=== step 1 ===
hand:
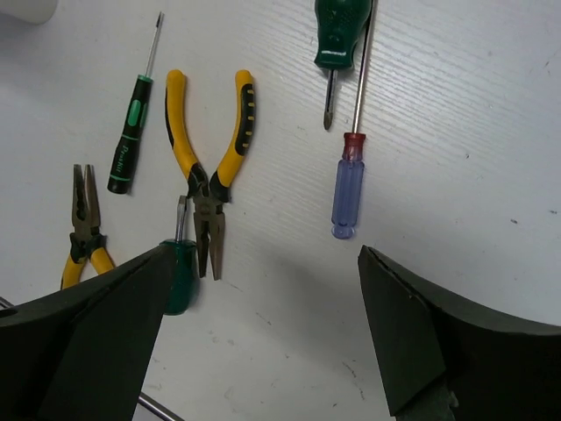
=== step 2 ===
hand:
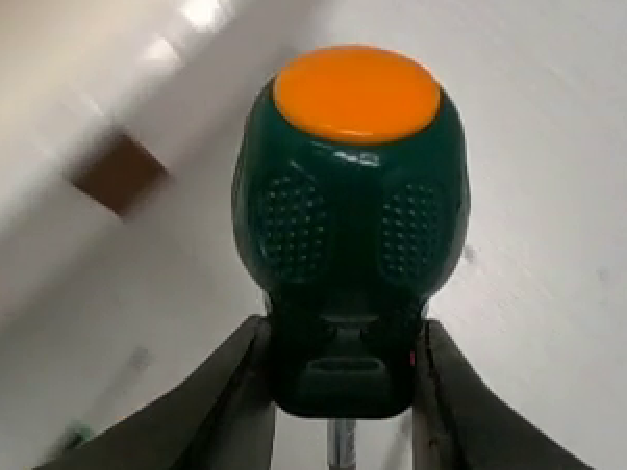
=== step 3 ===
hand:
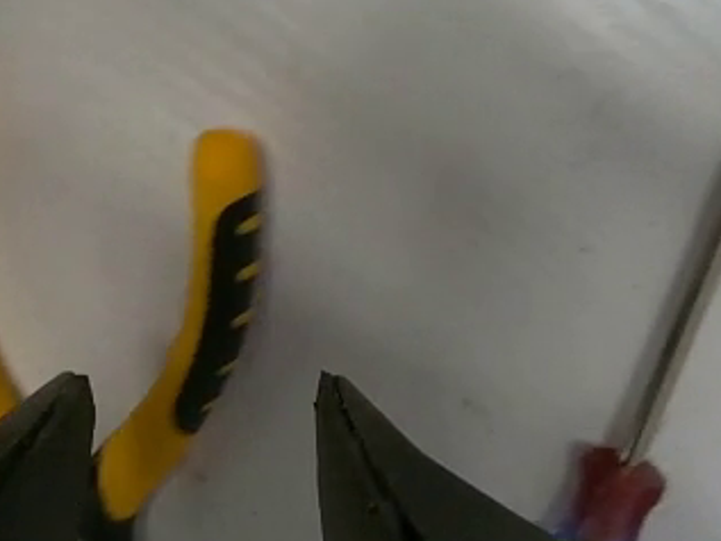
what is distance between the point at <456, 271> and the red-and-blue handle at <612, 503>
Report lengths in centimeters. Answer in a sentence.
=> Going straight from the point at <456, 271> to the red-and-blue handle at <612, 503> covers 5.1 cm.
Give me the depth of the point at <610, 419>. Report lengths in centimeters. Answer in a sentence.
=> Looking through the camera, the point at <610, 419> is about 17.1 cm away.
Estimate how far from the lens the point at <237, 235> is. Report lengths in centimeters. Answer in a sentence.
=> The camera sees the point at <237, 235> at a depth of 15.4 cm.
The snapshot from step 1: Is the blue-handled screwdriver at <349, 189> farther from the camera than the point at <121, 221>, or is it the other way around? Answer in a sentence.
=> Of the pair the blue-handled screwdriver at <349, 189> and the point at <121, 221>, the one farther out is the point at <121, 221>.
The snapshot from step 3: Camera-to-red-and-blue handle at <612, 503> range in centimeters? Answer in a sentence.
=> The range from the camera to the red-and-blue handle at <612, 503> is 16.6 cm.
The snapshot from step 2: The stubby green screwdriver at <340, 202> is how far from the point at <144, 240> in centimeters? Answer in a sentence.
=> Going straight from the point at <144, 240> to the stubby green screwdriver at <340, 202> covers 34.2 cm.
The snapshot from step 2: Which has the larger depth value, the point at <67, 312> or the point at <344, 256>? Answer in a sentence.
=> For the point at <67, 312> versus the point at <344, 256>, the deeper object is the point at <67, 312>.
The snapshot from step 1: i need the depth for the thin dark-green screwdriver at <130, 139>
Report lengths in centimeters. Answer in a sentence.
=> In camera coordinates, the thin dark-green screwdriver at <130, 139> has a depth of 27.9 cm.
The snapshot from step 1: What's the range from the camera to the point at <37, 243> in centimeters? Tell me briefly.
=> The point at <37, 243> is at a depth of 34.4 cm.
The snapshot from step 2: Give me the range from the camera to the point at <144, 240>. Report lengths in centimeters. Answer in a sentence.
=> Looking through the camera, the point at <144, 240> is about 43.7 cm away.
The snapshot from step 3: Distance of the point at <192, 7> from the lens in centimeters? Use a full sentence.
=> The camera's distance to the point at <192, 7> comes out to 15.4 cm.
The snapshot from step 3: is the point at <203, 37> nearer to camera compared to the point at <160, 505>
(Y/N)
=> Y.
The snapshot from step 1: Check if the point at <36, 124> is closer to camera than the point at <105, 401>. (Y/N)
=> N.
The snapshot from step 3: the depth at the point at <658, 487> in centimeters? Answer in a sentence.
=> Looking through the camera, the point at <658, 487> is about 16.8 cm away.
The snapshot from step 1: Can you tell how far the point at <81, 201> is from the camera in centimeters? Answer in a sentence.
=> In camera coordinates, the point at <81, 201> has a depth of 31.0 cm.
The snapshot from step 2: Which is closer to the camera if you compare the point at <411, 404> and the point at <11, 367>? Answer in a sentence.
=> Looking at the point at <411, 404> and the point at <11, 367>, what sits nearer the lens is the point at <411, 404>.
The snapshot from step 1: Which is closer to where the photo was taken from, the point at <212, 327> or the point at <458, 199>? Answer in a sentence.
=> Between the point at <212, 327> and the point at <458, 199>, the one more in the foreground is the point at <458, 199>.
